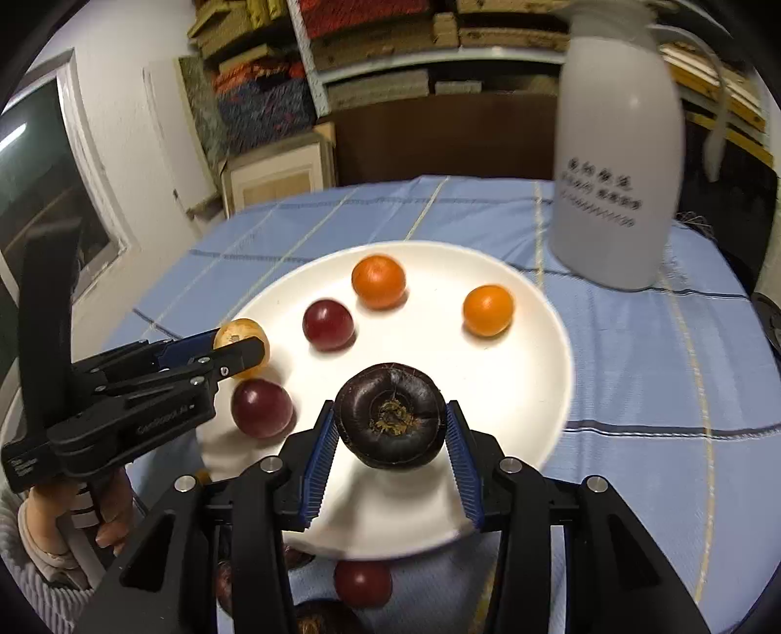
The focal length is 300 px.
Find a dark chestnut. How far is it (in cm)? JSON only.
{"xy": [389, 410], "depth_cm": 11.0}
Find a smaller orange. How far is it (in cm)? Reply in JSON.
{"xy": [489, 307], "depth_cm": 19.4}
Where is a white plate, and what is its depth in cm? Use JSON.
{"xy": [511, 384], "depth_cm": 18.1}
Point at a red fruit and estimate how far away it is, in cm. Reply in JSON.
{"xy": [364, 584], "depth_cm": 10.2}
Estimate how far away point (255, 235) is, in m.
0.460
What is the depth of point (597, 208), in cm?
19.8
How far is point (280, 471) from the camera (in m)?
0.073
